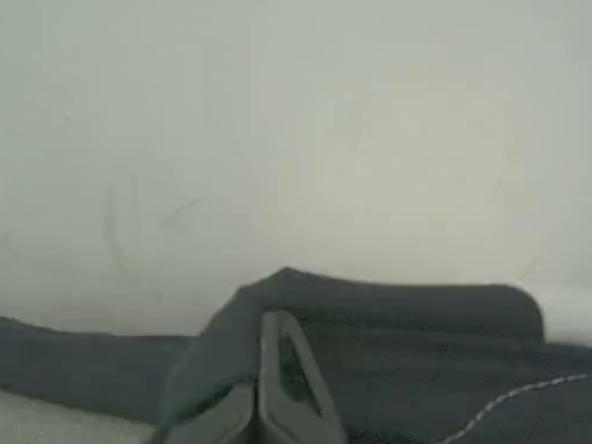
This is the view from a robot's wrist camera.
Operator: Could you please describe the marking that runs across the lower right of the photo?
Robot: It is a pale, twisted-looking line that curves across the dark material.
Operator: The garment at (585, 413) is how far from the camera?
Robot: 13.5 centimeters
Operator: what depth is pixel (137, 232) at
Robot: 35.2 centimeters
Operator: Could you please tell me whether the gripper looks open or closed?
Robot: Closed, or nearly so
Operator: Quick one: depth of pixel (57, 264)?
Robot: 36.8 centimeters
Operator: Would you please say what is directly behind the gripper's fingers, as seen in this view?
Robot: Dark, fabric-like material is directly behind the gripper's fingers.
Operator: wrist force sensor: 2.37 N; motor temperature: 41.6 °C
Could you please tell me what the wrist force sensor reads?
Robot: 2.37 N
